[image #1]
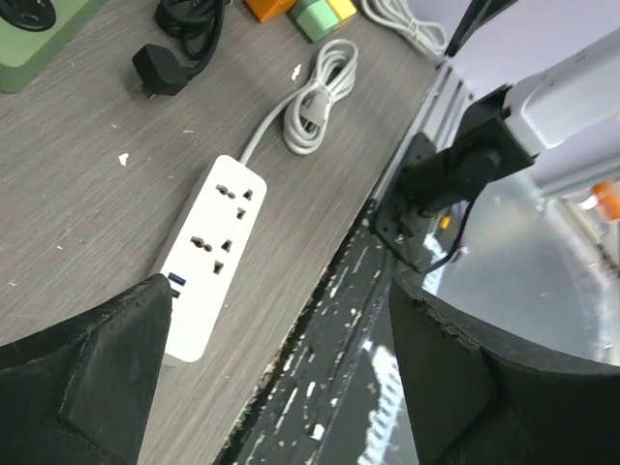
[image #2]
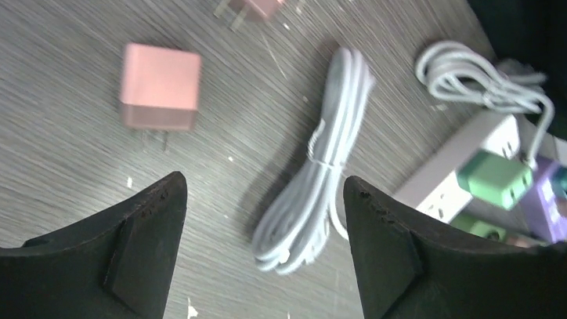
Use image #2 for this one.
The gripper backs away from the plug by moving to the left.
